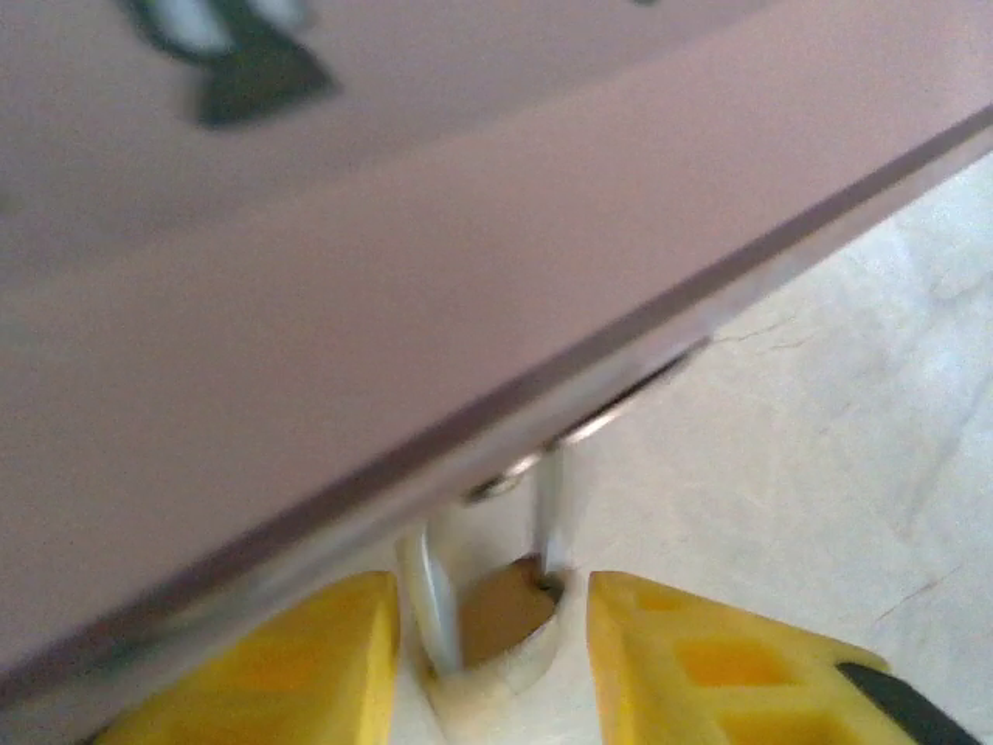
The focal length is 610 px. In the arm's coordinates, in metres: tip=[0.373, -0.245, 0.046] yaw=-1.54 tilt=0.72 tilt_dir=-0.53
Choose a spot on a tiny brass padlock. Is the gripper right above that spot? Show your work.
Tiny brass padlock: pixel (500, 618)
Going straight down, the gripper lands at: (444, 580)
Gap right in the picture ≈ 0.010 m
Gap up in the picture ≈ -0.007 m
Picture right, in the arm's axes = (cos(yaw), sin(yaw)) = (cos(-1.54), sin(-1.54)) = (0.031, -1.000)
Picture up, in the arm's axes = (-sin(yaw), cos(yaw)) = (1.000, 0.031)
Move = gap right × picture right + gap up × picture up = 0.010 × (0.031, -1.000) + (-0.007) × (1.000, 0.031) = (-0.007, -0.010) m
Target = tip + move = (0.373, -0.245) + (-0.007, -0.010) = (0.366, -0.255) m
Length of the move = √((-0.007)² + (-0.010)²) = 0.012 m
Lined up (within 0.02 m)? 0.012 < 0.02, so yes
